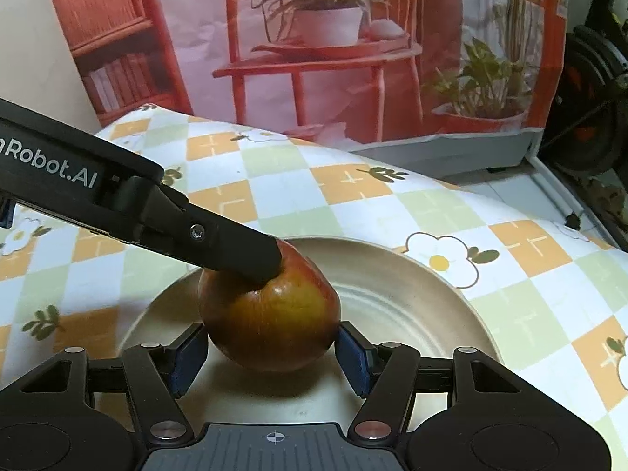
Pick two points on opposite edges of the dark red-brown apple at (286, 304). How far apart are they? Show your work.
True span ≈ 5.2 cm
Edge pixels: (209, 336), (331, 286)
Span in pixels = √((331 - 209)² + (336 - 286)²) = 132 px
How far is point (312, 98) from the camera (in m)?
0.72
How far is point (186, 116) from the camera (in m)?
0.45
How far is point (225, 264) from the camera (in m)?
0.11
